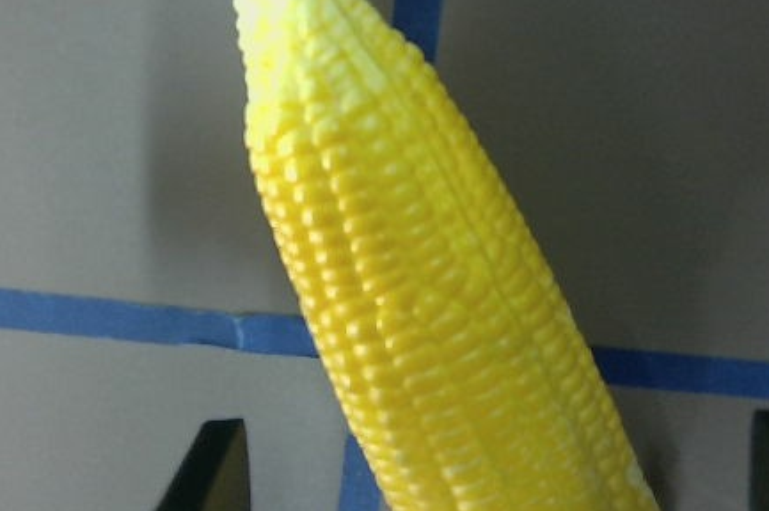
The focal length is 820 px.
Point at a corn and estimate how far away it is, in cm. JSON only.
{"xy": [427, 275], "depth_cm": 14.7}
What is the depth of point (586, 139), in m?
0.185
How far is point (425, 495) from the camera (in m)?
0.158
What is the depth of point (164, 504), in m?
0.116
